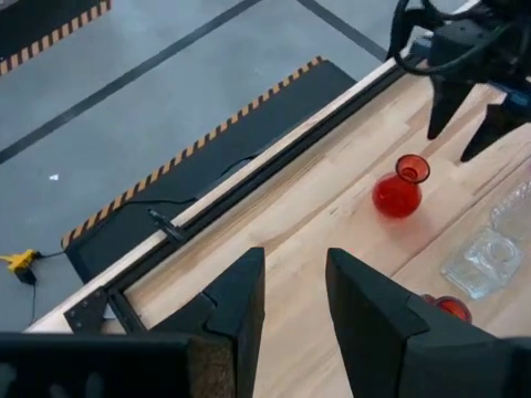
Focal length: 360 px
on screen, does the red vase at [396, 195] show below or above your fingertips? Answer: The red vase at [396, 195] appears above the fingertips in the photo.
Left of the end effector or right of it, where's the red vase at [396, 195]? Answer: Confirmed: right.
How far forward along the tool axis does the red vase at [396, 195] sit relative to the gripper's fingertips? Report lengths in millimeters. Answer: Roughly 368 millimeters ahead of the tips.
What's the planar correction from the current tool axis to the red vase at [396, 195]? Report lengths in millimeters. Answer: You'd move 164 millimeters to the right and 102 millimeters down.
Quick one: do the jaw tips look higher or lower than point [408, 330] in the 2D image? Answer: In the 2D image, the jaw tips appear higher than point [408, 330].
